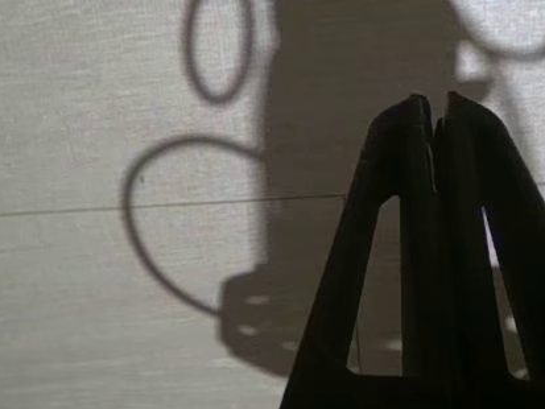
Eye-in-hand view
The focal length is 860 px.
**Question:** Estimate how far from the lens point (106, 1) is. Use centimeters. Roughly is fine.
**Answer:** roughly 47 cm

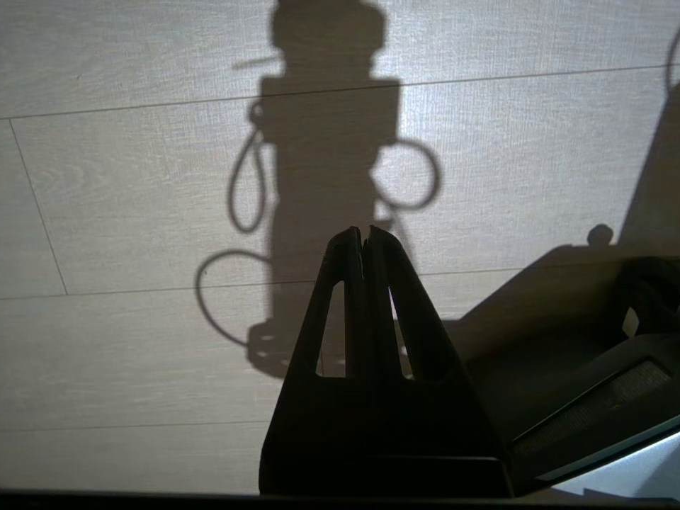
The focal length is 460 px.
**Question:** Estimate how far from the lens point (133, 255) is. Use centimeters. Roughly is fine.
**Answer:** roughly 50 cm

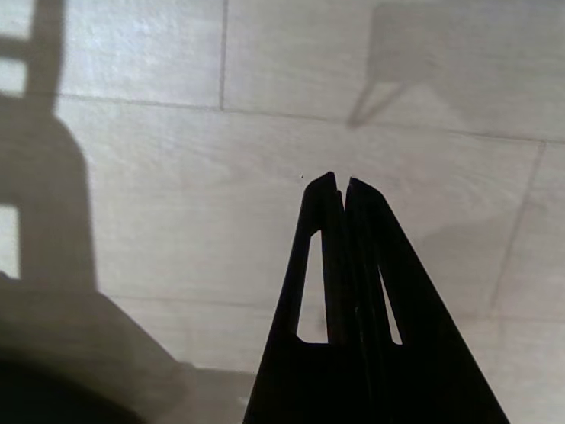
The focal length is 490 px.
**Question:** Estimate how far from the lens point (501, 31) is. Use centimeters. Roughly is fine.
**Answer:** roughly 38 cm

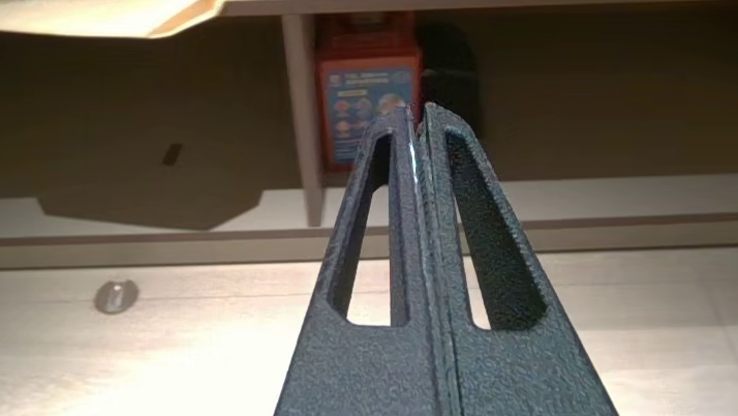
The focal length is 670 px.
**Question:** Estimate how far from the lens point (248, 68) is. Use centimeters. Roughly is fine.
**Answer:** roughly 113 cm

